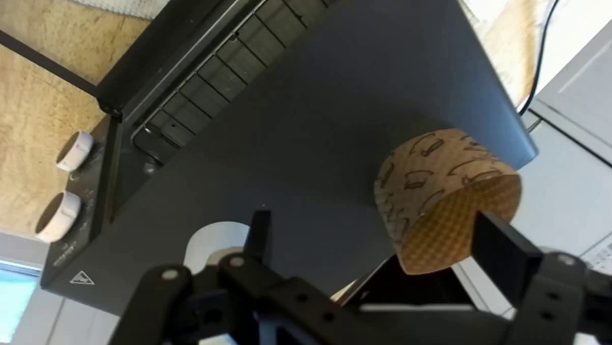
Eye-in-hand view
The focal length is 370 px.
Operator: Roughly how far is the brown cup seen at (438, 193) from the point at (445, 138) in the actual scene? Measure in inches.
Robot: It's about 2.1in.
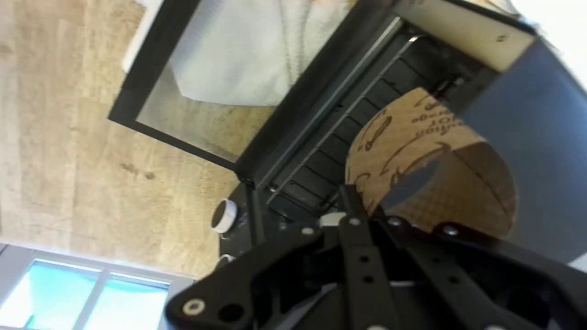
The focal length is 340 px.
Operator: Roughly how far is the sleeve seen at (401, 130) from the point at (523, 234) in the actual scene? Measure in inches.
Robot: It's about 7.7in.
